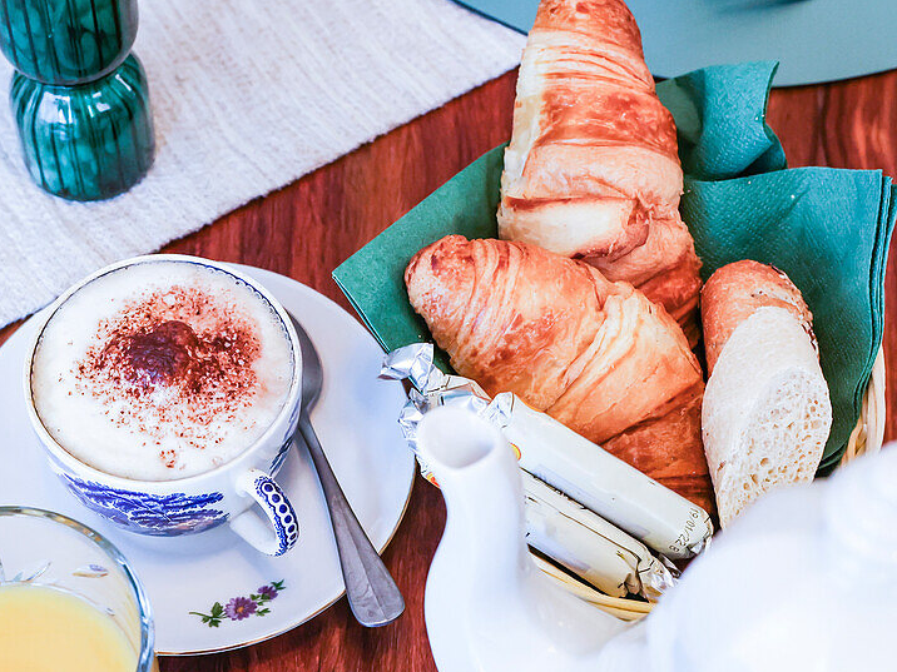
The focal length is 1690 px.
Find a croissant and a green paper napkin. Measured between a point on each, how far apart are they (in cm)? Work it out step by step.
Croissant: pixel (568, 348), depth ≈ 54.3 cm
Green paper napkin: pixel (718, 219), depth ≈ 58.8 cm
Offset in the image plane ≈ 7.7 cm
Depth offset = 58.8 - 54.3 = 4.5 cm
Total distance = sqrt(offset in the image plane^2 + depth offset^2) = sqrt(7.7^2 + 4.5^2) = 8.9 cm
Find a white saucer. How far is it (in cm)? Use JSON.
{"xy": [222, 551], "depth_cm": 54.4}
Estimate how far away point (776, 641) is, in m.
0.331
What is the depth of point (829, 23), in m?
0.714
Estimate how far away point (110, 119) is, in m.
0.639
